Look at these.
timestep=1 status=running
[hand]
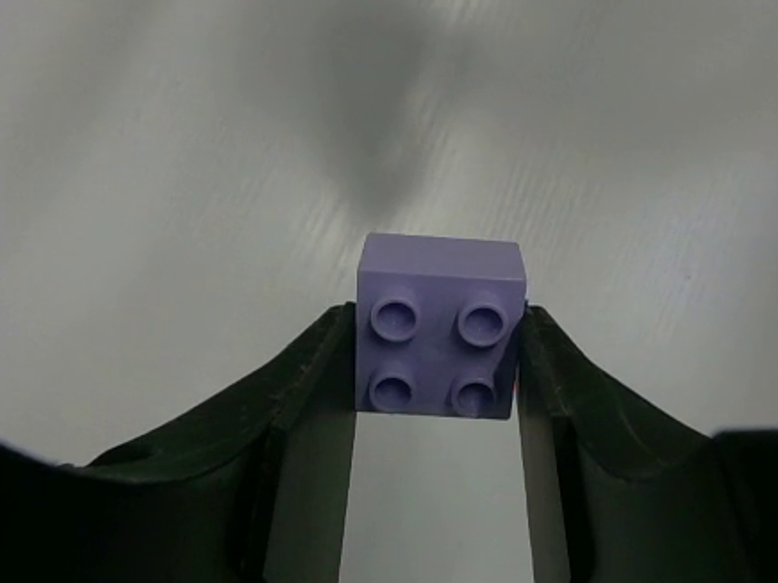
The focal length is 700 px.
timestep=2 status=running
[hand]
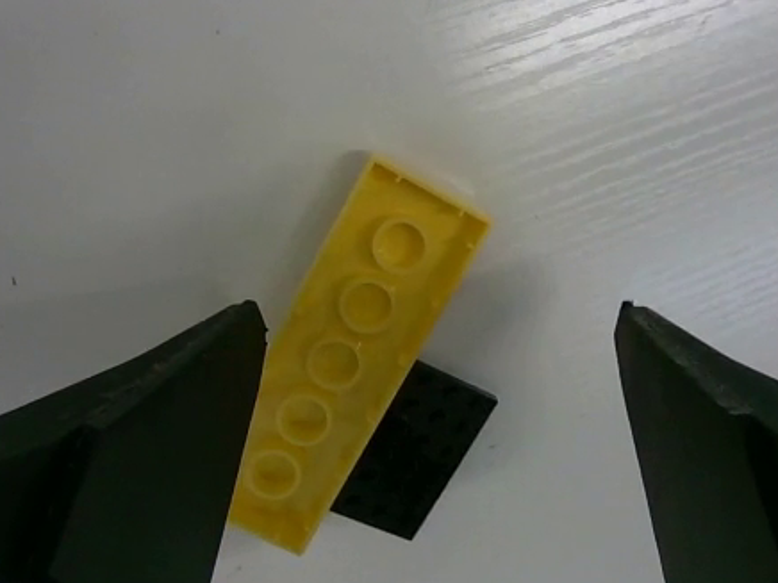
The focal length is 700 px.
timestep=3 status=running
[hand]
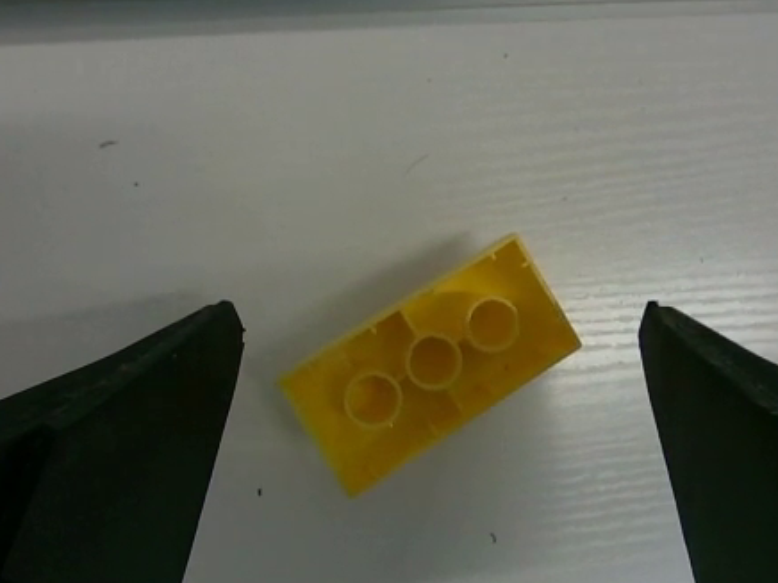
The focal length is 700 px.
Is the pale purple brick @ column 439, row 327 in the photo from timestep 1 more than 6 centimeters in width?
nope
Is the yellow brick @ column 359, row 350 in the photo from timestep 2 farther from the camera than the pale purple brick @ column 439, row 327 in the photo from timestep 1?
yep
